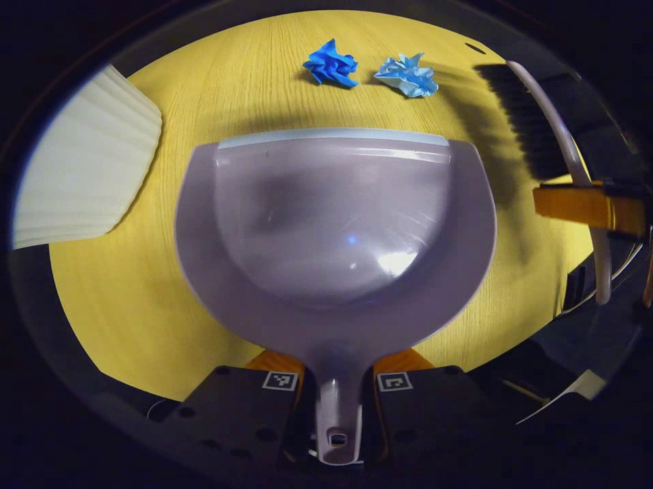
how far apart the surface at (252, 189) and the surface at (432, 180)

About 11.3 cm.

Please tell me the depth of the surface at (396, 246) as seen from the camera.

About 12.5 cm.

Where along the depth axis is the surface at (252, 189), counting from the camera?

About 12.6 cm.

i need the depth for the surface at (417, 238)

About 12.4 cm.

I want to know how far the surface at (432, 180) is from the camera.

About 12.1 cm.

The surface at (332, 260) is how far from the surface at (396, 246)?

About 4.0 cm.

Q: distance between the surface at (315, 185) and the surface at (417, 238)?

About 7.1 cm.

